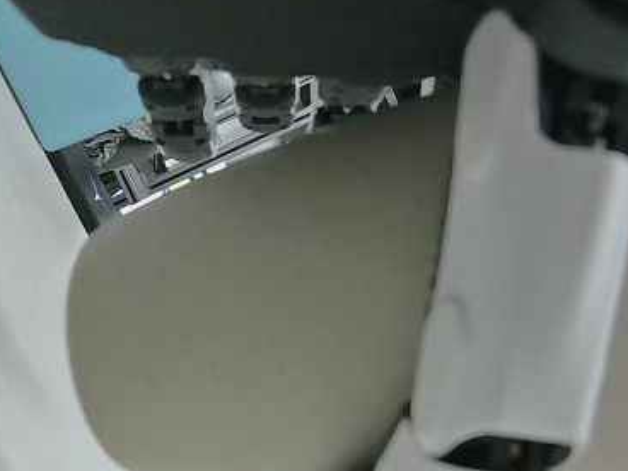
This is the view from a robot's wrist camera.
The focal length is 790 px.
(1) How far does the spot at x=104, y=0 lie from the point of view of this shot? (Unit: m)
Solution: ~0.084 metres
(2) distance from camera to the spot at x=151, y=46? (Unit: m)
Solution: ~0.092 metres
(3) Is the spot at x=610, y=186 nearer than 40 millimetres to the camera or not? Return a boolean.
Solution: false
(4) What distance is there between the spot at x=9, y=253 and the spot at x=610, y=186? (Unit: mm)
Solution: ~307 millimetres
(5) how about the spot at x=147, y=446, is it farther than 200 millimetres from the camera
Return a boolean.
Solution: false
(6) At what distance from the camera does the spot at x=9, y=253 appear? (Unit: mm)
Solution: ~337 millimetres
